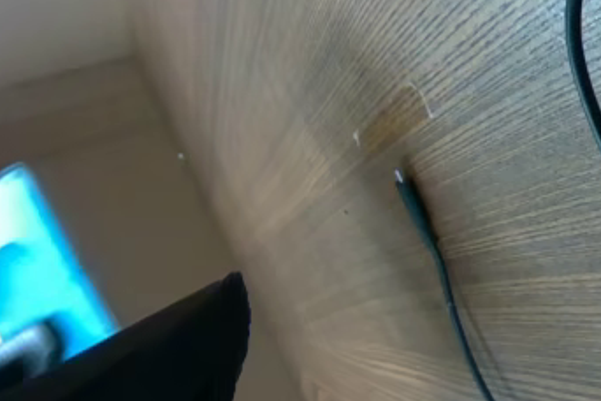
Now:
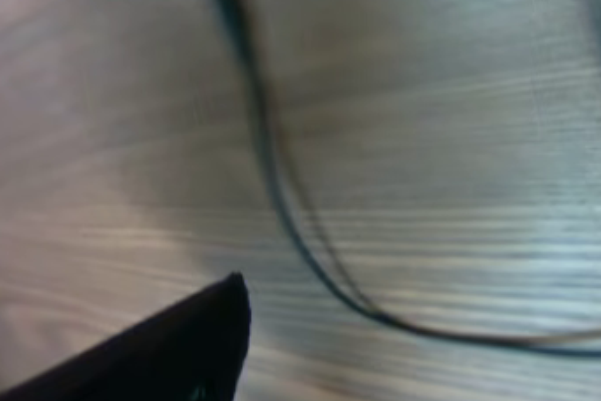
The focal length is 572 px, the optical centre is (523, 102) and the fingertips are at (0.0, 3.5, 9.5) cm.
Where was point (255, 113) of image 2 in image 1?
[444, 283]
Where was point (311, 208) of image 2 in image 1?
[499, 369]
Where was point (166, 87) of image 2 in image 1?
[394, 258]
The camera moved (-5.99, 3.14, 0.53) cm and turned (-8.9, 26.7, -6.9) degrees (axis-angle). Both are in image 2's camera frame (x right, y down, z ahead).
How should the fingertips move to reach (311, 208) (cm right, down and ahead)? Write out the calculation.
Match in image 1: (499, 369)
Lens distortion: small
With the camera's turn undone = (499, 369) rotated by (8.9, -26.7, 6.9) degrees = (184, 275)
Disparity in x = 184 - 311 = -127 px
Pixels from centre = 184 - 523 = -339 px
Depth = (focal length * move right - pixels from centre * move ahead) / disparity = (572 * (-5.99) - (-339) * 0.53) / (-127) = (-3426.28 - (-179.67)) / (-127) = -3246.61 / (-127) = 25.6 cm
Right of the camera = (x - centre x) * depth / focal length = (311 - 523) * 25.6 / 572 = -9.5 cm
Down from the camera = (y - centre y) * depth / focal length = (208 - 102) * 25.6 / 572 = 4.7 cm
From the fingertips = (right, down, depth) - fingertips = (-9.5, 4.7, 25.6) - (0.0, 3.5, 9.5) = (-9.5, 1.2, 16.1) cm
Is that point where the fingertips would close? no
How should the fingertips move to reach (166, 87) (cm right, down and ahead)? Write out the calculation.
Match in image 1: (394, 258)
Lens distortion: small
With the camera's turn undone = (394, 258) rotated by (8.9, -26.7, 6.9) degrees = (45, 154)
Disparity in x = 45 - 166 = -121 px
Pixels from centre = 45 - 523 = -478 px
Depth = (focal length * move right - pixels from centre * move ahead) / disparity = (572 * (-5.99) - (-478) * 0.53) / (-121) = (-3426.28 - (-253.34)) / (-121) = -3172.94 / (-121) = 26.2 cm
Right of the camera: about -16.5 cm
Down from the camera: about -0.7 cm
From the fingertips = (right, down, depth) - fingertips = (-16.5, -0.7, 26.2) - (0.0, 3.5, 9.5) = (-16.5, -4.2, 16.7) cm
Is that point where the fingertips would close? no
